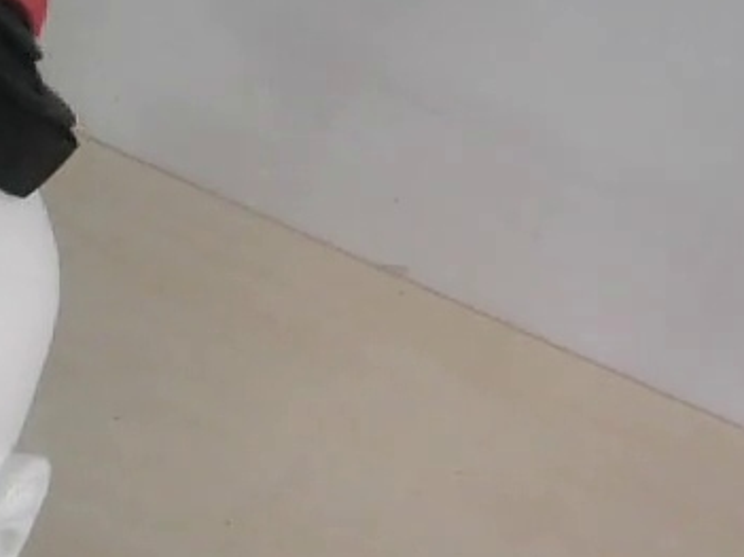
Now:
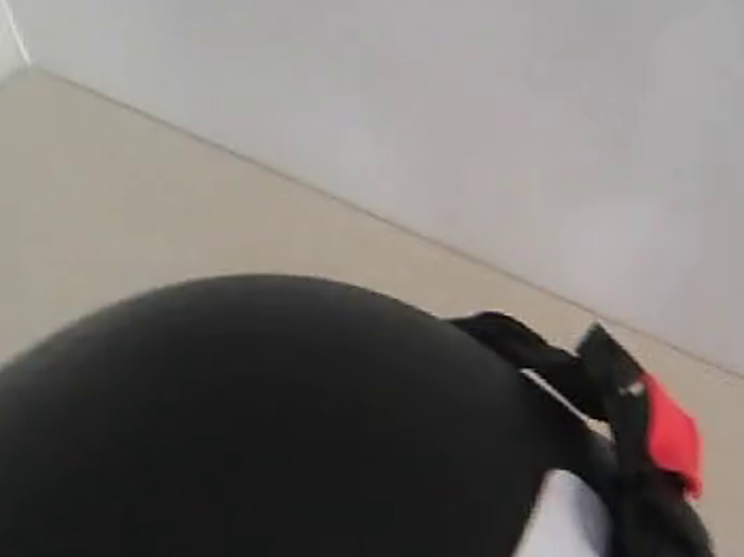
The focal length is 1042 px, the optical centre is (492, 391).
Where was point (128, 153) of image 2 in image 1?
out of view
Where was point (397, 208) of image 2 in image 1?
out of view
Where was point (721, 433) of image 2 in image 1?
[232, 281]
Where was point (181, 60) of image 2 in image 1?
out of view
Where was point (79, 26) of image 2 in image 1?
out of view
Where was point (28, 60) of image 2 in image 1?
out of view
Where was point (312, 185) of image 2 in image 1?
out of view
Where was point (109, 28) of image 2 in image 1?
out of view
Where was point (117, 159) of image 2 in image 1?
out of view
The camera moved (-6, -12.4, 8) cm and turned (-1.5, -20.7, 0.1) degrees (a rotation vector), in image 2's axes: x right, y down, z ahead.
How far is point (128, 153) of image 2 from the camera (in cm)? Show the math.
Match in image 1: out of view, so can't triangulate
Estimated depth: about 82.7 cm
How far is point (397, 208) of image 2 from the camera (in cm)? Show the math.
Match in image 1: out of view, so can't triangulate
Estimated depth: about 75.8 cm
